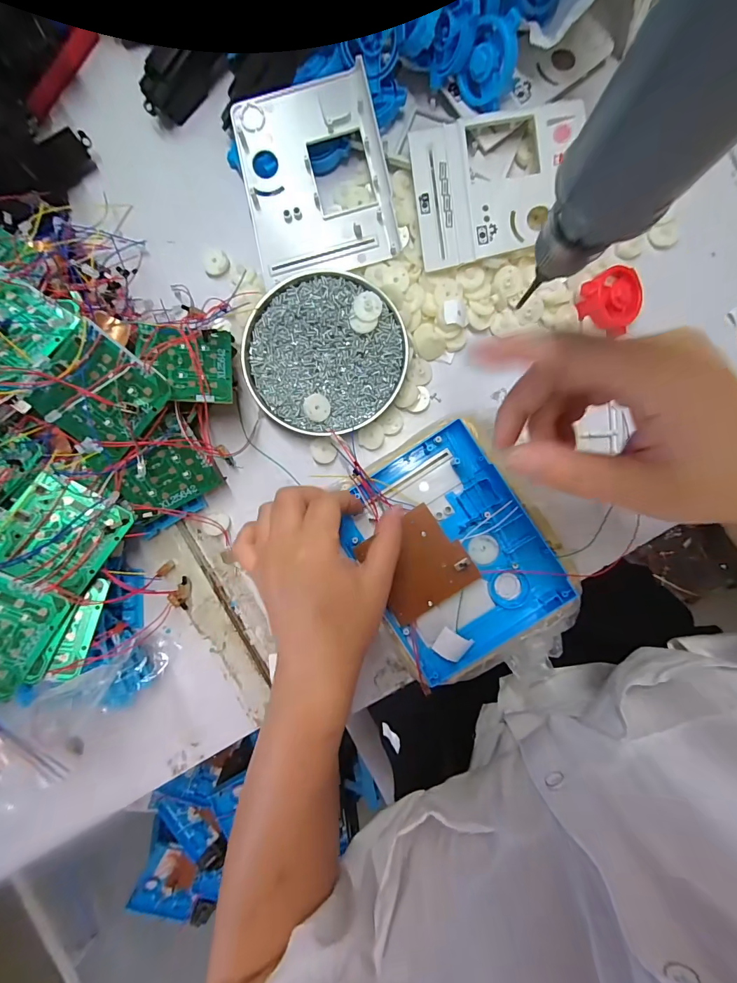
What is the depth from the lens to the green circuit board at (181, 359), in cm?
30.1
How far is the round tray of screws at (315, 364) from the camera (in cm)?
33.8
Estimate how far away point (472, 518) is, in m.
0.300
